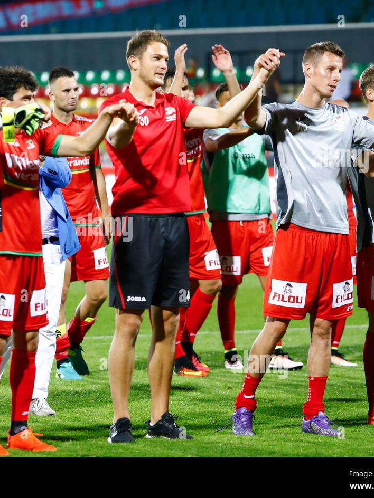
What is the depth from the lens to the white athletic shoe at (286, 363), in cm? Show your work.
Opposite edges: (268, 364), (303, 364)
Physical size across the line of sight ≈ 32.2 cm
Size in pixels = 303 - 268 = 35 px
Focal length ≈ 890 px
Distance from the camera = focal length × physical size / size in pixels = 890 × 32.2 / 35 = 818.8 cm
